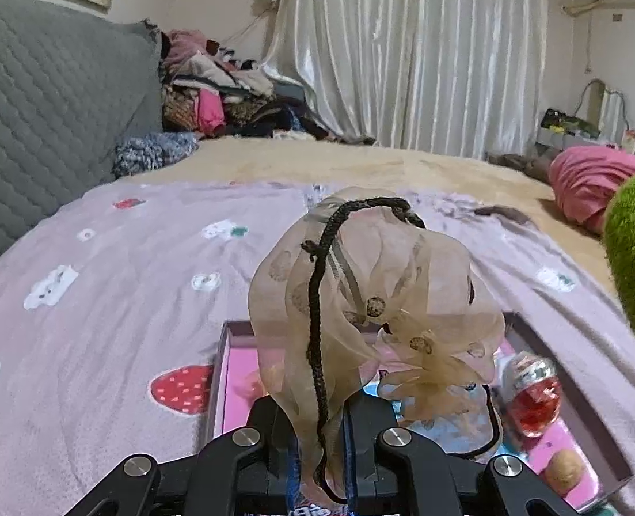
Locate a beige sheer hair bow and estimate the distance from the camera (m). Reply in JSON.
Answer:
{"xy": [366, 307], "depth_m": 0.082}

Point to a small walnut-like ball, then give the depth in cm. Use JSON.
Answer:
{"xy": [565, 469], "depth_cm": 17.2}

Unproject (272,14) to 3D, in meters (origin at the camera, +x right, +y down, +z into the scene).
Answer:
(-0.328, -1.730, 2.079)

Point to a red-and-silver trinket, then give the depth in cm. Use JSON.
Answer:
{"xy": [533, 394], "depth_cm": 22.4}

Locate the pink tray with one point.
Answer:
(613, 463)

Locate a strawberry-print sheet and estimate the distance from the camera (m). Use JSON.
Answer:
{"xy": [101, 296], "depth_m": 0.356}

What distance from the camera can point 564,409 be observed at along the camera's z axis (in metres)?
0.245

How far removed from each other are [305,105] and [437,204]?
184.8 centimetres

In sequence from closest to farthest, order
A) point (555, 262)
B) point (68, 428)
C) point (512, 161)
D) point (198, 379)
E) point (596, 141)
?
point (68, 428), point (198, 379), point (555, 262), point (512, 161), point (596, 141)

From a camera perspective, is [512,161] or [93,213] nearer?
[93,213]

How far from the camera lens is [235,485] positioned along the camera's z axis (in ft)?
0.206

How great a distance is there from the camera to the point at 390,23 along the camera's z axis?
2.117 meters

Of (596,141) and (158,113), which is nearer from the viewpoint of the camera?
(158,113)

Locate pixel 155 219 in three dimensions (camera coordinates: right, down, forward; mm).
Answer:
(-271, -67, 553)

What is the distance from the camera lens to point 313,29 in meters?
2.094

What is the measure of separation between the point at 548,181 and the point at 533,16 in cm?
214.3

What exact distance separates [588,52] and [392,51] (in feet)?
6.434

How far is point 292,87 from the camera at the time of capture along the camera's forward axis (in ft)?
7.196

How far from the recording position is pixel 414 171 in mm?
1107

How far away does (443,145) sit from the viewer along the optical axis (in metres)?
2.574

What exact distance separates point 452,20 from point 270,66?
142.4cm

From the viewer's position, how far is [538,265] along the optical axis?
0.503 m
